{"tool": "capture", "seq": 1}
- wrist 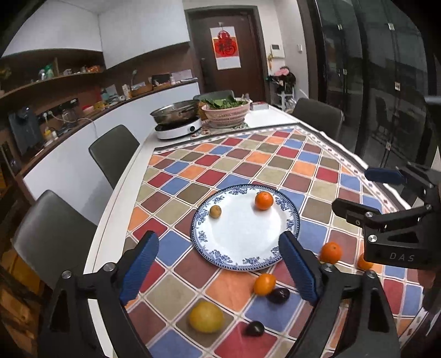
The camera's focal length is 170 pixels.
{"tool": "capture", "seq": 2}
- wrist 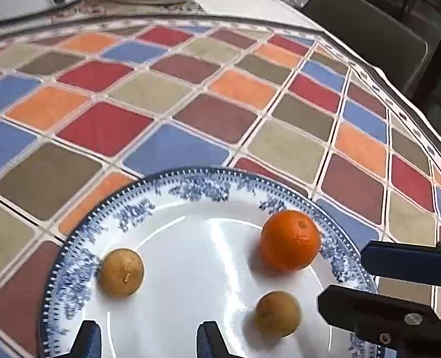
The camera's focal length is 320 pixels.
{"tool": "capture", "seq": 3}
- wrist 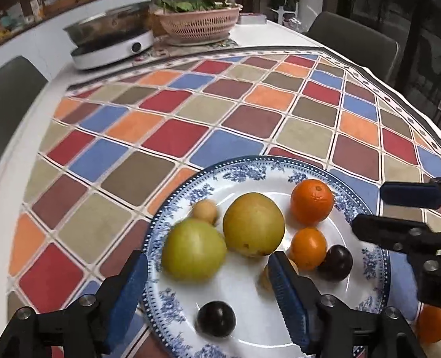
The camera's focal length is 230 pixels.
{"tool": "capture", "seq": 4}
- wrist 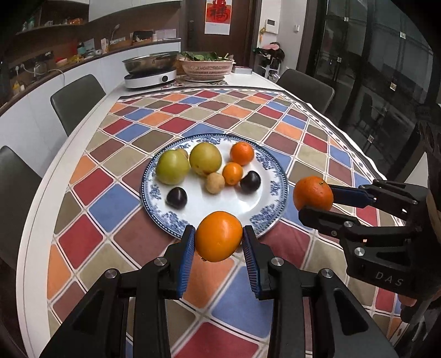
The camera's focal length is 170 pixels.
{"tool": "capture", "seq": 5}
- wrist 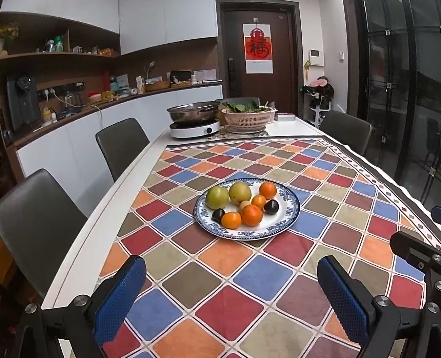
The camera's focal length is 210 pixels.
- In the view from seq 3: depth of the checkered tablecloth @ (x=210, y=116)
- 32.9 centimeters
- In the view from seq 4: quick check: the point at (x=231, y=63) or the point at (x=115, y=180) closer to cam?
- the point at (x=115, y=180)
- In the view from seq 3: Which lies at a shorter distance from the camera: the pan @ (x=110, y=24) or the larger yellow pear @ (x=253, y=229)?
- the larger yellow pear
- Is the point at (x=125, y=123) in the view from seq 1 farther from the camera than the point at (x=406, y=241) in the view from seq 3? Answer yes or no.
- yes
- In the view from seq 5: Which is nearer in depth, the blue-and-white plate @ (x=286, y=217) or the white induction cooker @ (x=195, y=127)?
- the blue-and-white plate
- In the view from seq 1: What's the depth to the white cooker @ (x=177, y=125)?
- 77.4 centimeters
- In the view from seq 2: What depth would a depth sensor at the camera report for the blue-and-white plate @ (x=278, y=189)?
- 24.9 centimeters
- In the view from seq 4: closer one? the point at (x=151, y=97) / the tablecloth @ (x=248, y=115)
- the tablecloth @ (x=248, y=115)
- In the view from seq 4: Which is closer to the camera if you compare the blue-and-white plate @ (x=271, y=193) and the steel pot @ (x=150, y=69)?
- the blue-and-white plate
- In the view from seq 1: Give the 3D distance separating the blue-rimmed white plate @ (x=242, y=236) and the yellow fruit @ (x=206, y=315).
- 17.0 centimeters
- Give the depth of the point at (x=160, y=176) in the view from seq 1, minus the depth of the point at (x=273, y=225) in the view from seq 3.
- 38.0 centimeters
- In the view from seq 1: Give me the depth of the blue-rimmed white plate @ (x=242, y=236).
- 31.6 centimeters
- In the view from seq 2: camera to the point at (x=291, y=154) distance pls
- 30.7 centimeters
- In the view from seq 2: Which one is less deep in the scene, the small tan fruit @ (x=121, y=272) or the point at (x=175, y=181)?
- the small tan fruit @ (x=121, y=272)
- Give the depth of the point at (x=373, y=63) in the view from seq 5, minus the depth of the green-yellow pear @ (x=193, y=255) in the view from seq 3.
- 118.8 centimeters
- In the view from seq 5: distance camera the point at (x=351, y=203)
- 41.3 centimeters
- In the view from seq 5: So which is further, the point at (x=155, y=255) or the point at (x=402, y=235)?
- the point at (x=155, y=255)
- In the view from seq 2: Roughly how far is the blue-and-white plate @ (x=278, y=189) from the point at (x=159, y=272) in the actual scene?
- 11.3 centimeters
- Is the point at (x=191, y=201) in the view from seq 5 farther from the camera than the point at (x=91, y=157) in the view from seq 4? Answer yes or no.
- yes
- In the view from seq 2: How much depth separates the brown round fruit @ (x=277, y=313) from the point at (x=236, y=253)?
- 4.7 centimeters
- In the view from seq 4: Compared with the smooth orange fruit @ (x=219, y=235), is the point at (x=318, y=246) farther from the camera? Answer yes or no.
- yes
